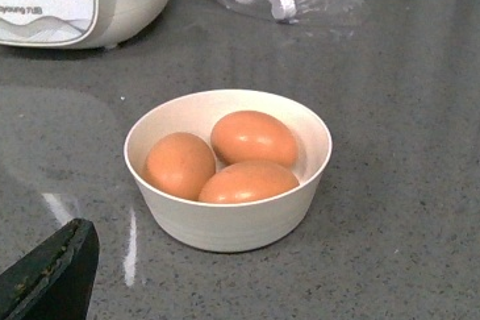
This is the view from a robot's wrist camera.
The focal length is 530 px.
Operator: How far to go forward till I'm level with the topmost egg? Give it in inches.
Robot: 7.9 inches
Operator: Gripper aimed at the topmost egg, within 2 inches? (yes/no)
Robot: No
Operator: How much reach is still needed along the approach axis to get level with the white bowl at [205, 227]? Give it in inches.
Robot: 5.1 inches
Operator: Determine if the white bowl is positioned left of the end effector. (yes/no)
Robot: Yes
